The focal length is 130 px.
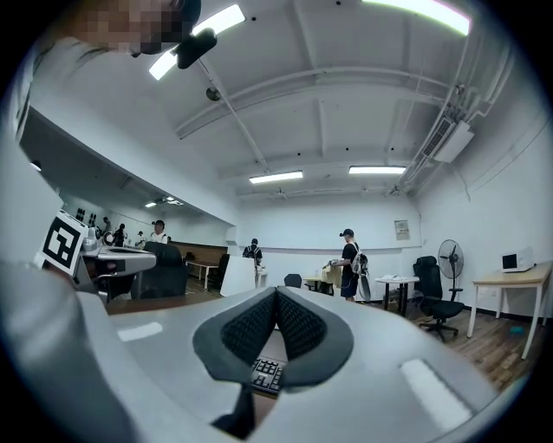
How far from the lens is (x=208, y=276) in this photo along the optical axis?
3.958 m

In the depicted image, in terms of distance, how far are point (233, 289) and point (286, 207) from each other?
3925mm

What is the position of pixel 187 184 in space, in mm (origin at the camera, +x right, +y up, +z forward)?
(-2093, 883, 2687)

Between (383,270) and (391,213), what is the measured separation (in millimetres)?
1703

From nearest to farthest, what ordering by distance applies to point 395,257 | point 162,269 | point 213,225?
point 162,269, point 395,257, point 213,225

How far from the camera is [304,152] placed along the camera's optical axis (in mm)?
2840

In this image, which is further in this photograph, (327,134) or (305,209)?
(305,209)

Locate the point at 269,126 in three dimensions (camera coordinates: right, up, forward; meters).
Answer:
(-0.145, 1.909, 2.285)

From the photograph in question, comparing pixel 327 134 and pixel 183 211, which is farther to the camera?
pixel 183 211

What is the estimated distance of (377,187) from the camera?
10.299 ft

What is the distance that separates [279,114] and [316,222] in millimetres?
2984

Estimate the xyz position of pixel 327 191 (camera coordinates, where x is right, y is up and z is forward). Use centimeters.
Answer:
(151.9, 91.1, 373.4)

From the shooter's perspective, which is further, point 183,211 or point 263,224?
point 183,211

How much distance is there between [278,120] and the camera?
214.5 centimetres

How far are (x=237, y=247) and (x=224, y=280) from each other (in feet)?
13.364

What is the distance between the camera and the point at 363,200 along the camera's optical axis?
3611mm

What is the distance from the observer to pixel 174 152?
7.404ft

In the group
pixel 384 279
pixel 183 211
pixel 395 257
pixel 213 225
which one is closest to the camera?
pixel 384 279

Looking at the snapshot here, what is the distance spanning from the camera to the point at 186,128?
2.153 metres

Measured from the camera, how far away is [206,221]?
5081 millimetres

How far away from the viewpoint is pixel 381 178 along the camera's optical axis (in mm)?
3040

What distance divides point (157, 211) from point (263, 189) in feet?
19.921

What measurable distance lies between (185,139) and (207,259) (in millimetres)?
4159
